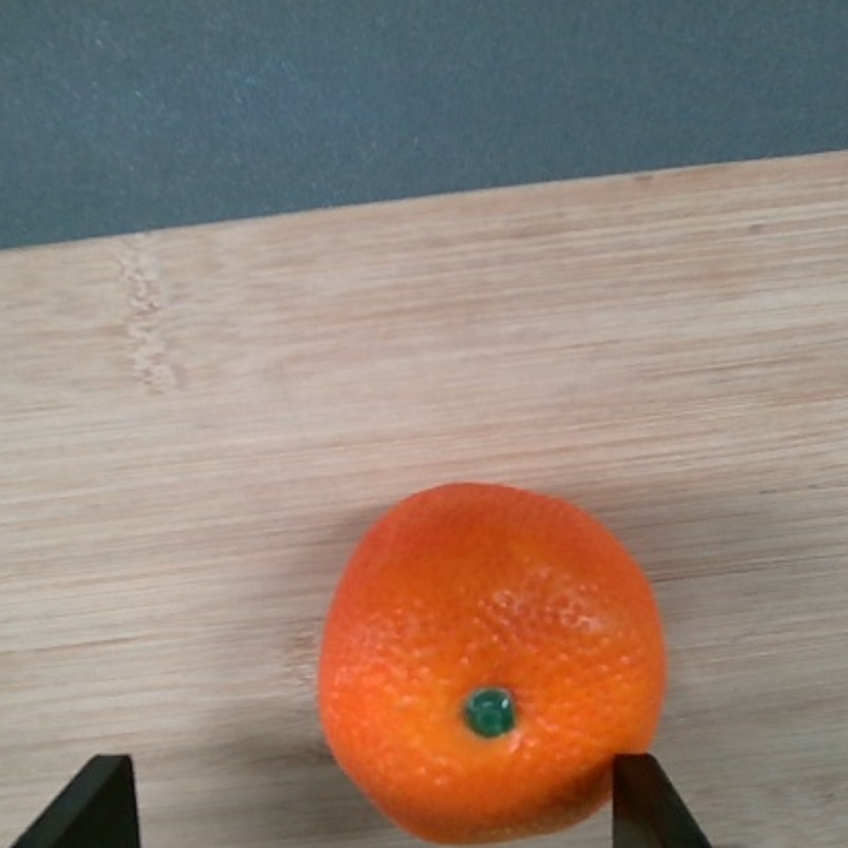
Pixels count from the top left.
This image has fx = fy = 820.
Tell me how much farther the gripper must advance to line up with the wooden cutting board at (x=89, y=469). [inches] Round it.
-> 1 inch.
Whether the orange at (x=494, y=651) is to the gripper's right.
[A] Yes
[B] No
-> [A]
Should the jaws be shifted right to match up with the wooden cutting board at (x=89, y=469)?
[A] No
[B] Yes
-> [A]
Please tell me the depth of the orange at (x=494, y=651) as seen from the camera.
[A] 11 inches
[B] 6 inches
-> [B]
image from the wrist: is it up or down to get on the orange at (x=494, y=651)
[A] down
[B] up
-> [B]
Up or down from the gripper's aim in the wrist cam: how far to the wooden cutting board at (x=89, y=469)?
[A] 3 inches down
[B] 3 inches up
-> [B]
